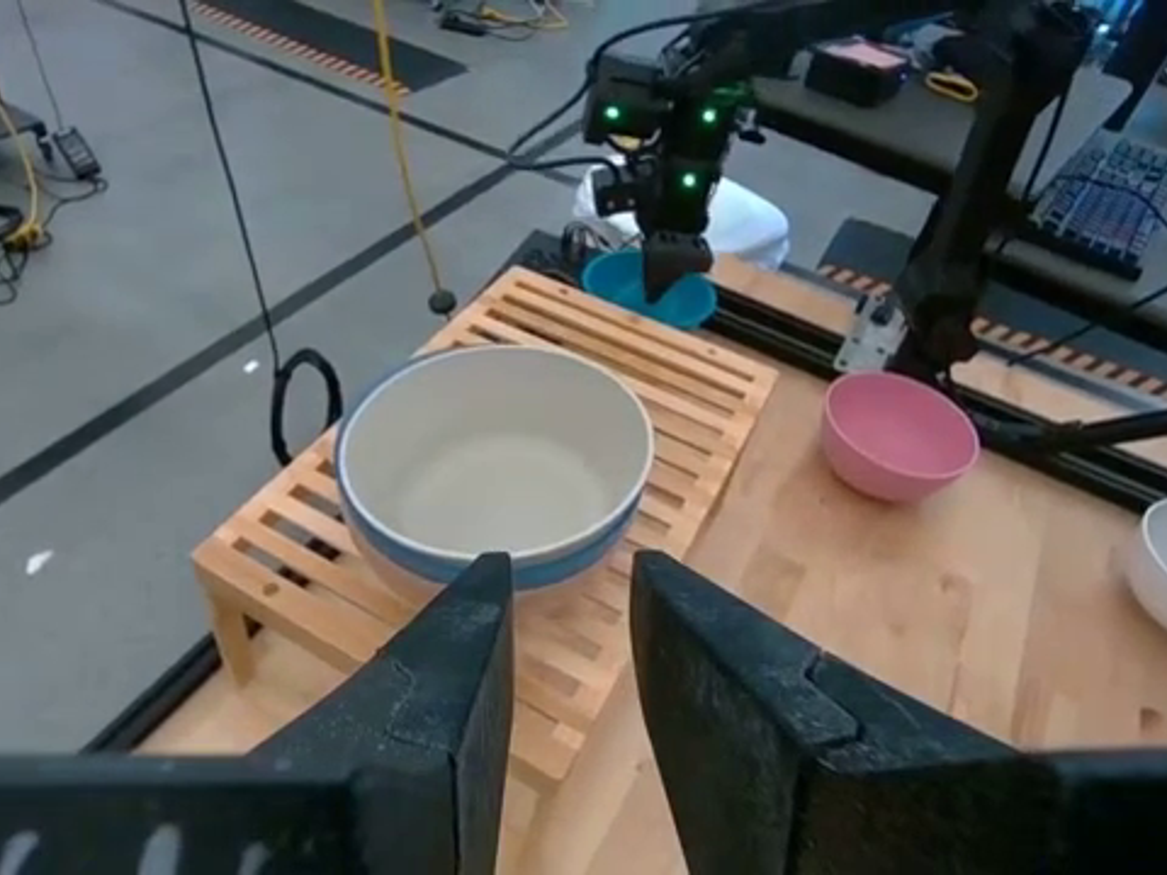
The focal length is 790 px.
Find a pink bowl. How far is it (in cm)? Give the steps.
Position in the image: (898, 436)
Opposite edges: (822, 437), (976, 437)
Size in pixels = 976 − 822 = 154 px
Real size ≈ 15.1 cm
Depth = focal length × real size / size in pixels = 790 × 15.1 / 154 = 77.5 cm
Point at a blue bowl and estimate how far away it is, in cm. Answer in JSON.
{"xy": [611, 278], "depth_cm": 94.6}
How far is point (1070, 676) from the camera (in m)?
0.66
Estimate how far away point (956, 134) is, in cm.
110.5
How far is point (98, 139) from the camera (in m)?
2.85
